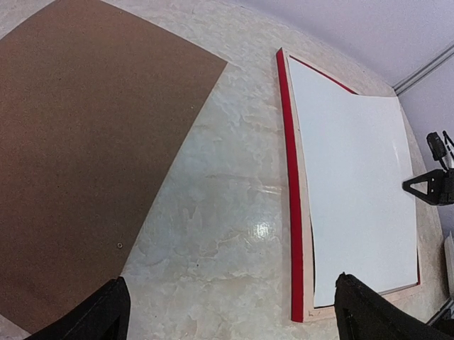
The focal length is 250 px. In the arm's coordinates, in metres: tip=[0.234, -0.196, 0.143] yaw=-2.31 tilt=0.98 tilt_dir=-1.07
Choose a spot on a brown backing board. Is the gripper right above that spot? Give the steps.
Brown backing board: at (104, 91)
Spot straight below the gripper: (164, 287)
Error right in the image ≈ -0.089 m
Error up in the image ≈ 0.196 m
Image right, in the arm's axes = (cos(yaw), sin(yaw)) = (cos(-2.31), sin(-2.31)) = (-0.674, -0.739)
Image up, in the arm's axes = (-sin(yaw), cos(yaw)) = (0.739, -0.674)
Move = error right × image right + error up × image up = -0.089 × (-0.674, -0.739) + 0.196 × (0.739, -0.674) = (0.205, -0.066) m
Goal = tip + move = (0.234, -0.196) + (0.205, -0.066) = (0.439, -0.262) m
Length of the move = √(0.205² + (-0.066)²) = 0.215 m
Lined up (within 0.02 m)? 0.215 ≥ 0.02, so no
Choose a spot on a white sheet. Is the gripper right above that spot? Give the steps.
White sheet: at (355, 144)
Spot straight below the gripper: (164, 287)
Error right in the image ≈ 0.310 m
Error up in the image ≈ 0.219 m
Image right, in the arm's axes = (cos(yaw), sin(yaw)) = (cos(-2.31), sin(-2.31)) = (-0.674, -0.739)
Image up, in the arm's axes = (-sin(yaw), cos(yaw)) = (0.739, -0.674)
Move = error right × image right + error up × image up = 0.310 × (-0.674, -0.739) + 0.219 × (0.739, -0.674) = (-0.047, -0.377) m
Goal = tip + move = (0.234, -0.196) + (-0.047, -0.377) = (0.187, -0.573) m
Length of the move = √((-0.047)² + (-0.377)²) = 0.380 m
Lined up (within 0.02 m)? 0.380 ≥ 0.02, so no
